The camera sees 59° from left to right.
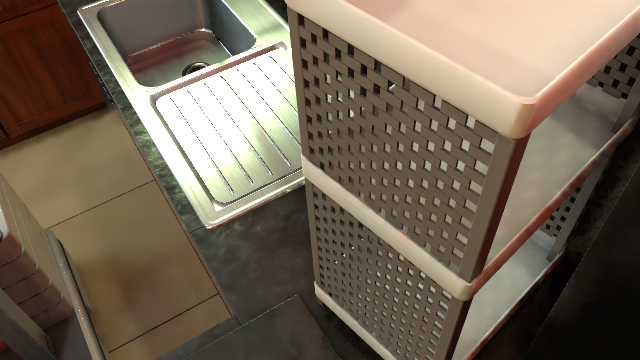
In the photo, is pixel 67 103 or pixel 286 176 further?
pixel 67 103

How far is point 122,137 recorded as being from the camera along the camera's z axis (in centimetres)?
236.7

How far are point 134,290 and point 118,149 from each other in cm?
67.6

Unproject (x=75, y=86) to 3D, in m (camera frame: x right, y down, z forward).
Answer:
(-0.981, -0.375, 2.283)

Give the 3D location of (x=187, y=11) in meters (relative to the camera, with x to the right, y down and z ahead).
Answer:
(-0.405, -0.515, 1.738)

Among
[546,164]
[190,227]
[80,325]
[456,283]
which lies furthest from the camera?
[80,325]

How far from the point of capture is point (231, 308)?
3.297 feet

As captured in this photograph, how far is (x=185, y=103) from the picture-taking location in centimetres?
133.7

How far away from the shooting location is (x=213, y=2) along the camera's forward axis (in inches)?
65.49

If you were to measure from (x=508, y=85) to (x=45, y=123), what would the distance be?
226.3 centimetres

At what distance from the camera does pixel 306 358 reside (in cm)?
92.4

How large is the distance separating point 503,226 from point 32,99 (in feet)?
6.853

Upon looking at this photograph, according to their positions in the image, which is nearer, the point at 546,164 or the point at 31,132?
the point at 546,164

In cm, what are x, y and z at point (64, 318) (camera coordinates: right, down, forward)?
(-72.2, 39.1, 160.7)

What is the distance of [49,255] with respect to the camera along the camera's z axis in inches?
65.65

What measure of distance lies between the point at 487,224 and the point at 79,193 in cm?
200.3

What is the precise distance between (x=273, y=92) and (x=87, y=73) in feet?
4.091

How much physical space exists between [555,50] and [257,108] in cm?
91.7

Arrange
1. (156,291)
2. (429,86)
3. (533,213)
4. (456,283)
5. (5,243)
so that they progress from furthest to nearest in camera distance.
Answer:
(156,291), (5,243), (533,213), (456,283), (429,86)

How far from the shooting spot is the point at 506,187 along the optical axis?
46.3 centimetres

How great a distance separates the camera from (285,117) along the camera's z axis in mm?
1293

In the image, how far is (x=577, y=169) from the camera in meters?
0.705
